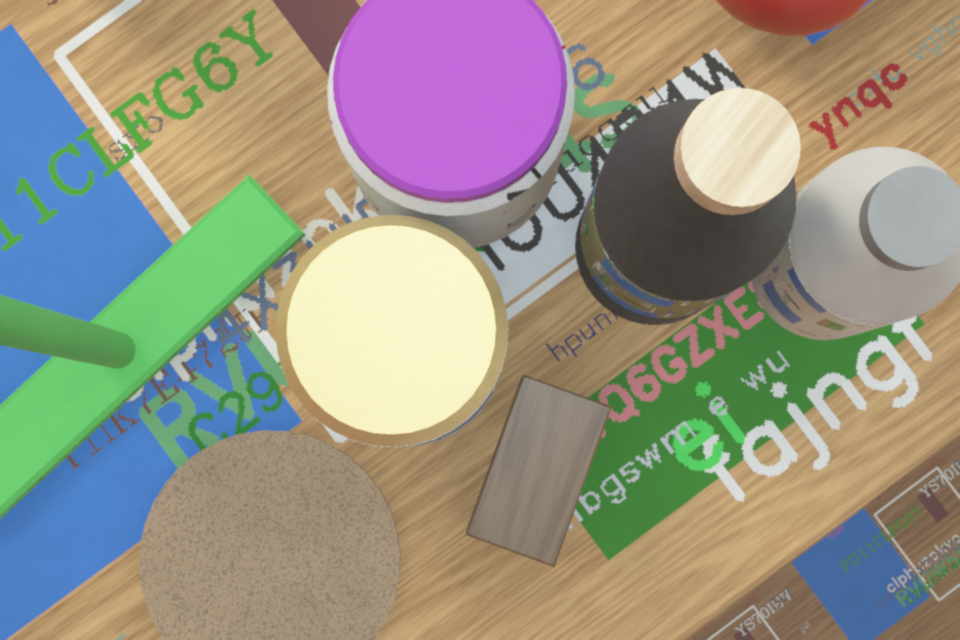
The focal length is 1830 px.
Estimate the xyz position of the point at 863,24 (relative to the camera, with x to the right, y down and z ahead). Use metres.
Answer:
(0.146, -0.112, 0.696)

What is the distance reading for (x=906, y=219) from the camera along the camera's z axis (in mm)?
540

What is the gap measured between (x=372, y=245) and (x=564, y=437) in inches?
4.34

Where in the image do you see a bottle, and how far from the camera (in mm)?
[689,205], 487 mm

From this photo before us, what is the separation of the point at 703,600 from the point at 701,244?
0.678 ft

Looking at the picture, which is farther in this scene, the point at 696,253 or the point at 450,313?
the point at 450,313

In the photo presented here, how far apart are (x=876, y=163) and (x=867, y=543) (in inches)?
40.48

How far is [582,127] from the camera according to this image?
69.3cm

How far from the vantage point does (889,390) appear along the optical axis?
0.69 metres

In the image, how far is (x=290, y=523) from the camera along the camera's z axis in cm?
67.9

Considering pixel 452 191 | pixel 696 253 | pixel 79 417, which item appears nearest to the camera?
pixel 696 253

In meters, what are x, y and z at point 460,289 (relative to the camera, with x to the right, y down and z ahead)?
(-0.006, -0.010, 0.579)

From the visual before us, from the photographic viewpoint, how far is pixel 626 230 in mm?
539

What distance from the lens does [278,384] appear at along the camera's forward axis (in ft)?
2.25

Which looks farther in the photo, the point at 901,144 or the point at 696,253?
the point at 901,144

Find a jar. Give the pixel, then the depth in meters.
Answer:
(453, 110), 0.564 meters

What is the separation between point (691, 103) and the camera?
1.793 ft

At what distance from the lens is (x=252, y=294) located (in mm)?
689
